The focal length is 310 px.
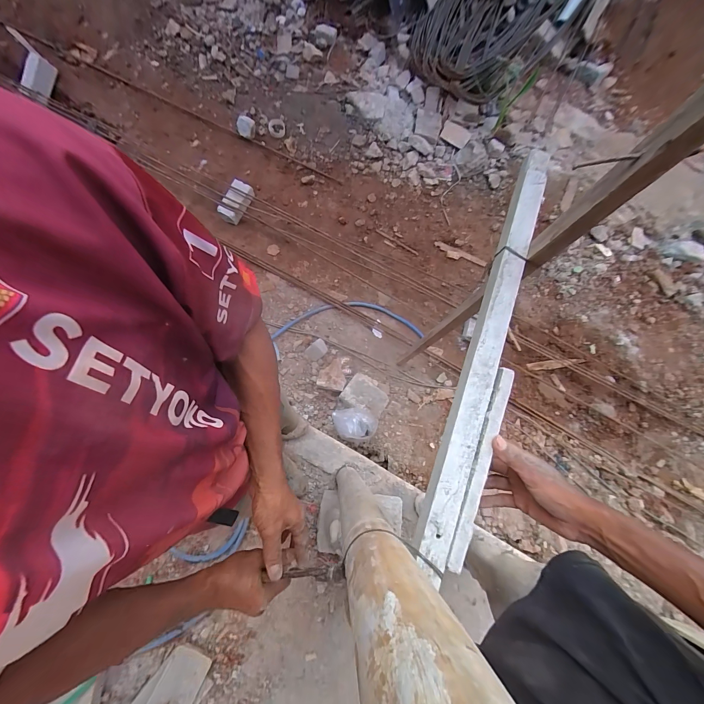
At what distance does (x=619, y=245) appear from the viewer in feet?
5.358

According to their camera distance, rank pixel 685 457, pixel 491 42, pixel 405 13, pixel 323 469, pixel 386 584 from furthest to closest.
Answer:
pixel 491 42 → pixel 405 13 → pixel 685 457 → pixel 323 469 → pixel 386 584

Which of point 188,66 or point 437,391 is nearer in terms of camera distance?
point 437,391

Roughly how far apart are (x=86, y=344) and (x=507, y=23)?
2847mm

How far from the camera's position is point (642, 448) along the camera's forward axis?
1.420 metres

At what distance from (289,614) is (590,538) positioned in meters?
1.163

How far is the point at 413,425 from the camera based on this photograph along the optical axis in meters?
1.349

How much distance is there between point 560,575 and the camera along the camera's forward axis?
45.3 centimetres

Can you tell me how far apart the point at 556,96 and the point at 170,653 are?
10.531 ft

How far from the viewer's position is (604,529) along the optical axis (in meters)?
0.337

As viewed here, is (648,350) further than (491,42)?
No

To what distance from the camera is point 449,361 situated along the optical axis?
150.8cm

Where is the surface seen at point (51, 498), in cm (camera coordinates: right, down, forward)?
(-15.7, 7.7, 16.1)

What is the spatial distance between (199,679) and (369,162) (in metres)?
2.342

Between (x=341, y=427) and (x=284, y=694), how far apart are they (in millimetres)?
872

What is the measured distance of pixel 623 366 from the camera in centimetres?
150.5

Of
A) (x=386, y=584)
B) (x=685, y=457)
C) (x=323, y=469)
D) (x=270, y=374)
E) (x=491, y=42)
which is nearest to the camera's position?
(x=386, y=584)

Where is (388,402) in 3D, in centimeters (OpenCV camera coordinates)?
(16.2, 22.8, 137.6)

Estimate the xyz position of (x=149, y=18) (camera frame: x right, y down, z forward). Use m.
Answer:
(-1.181, -1.950, 1.795)

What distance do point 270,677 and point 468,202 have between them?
7.305ft

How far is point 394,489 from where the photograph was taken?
1206 mm

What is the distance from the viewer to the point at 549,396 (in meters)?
1.476

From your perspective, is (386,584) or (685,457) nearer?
(386,584)
